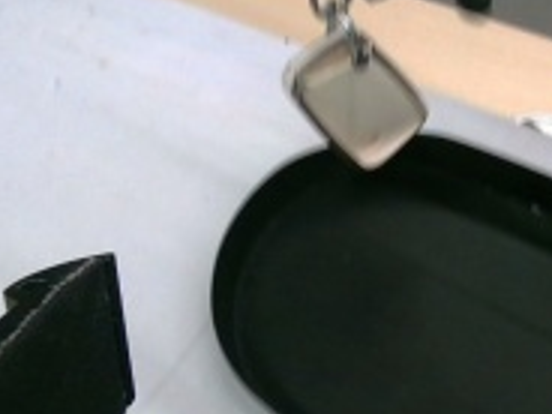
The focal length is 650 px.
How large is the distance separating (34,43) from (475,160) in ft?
1.02

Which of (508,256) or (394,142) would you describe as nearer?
(394,142)

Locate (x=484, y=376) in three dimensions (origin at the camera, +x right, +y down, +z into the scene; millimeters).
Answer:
(92, 75, 274)

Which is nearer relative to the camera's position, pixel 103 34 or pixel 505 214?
pixel 505 214

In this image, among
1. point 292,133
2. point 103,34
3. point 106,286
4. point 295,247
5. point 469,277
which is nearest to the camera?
point 106,286

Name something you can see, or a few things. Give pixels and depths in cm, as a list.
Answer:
- small silver square pendant (355, 100): 25.5 cm

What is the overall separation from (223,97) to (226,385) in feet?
0.58

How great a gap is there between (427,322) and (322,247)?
6.6 cm

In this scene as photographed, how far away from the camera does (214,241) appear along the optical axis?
1.138 ft

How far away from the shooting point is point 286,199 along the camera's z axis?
33.9 cm

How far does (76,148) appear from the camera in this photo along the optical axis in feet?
1.33

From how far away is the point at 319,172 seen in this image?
13.23 inches

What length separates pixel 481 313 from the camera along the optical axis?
28.9 cm

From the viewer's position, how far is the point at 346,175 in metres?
0.34

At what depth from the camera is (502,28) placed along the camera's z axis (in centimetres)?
40.7

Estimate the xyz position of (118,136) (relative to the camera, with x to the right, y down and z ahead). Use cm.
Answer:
(-9.0, -4.1, 40.3)

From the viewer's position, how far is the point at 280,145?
37.0 centimetres

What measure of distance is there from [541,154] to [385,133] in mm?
112
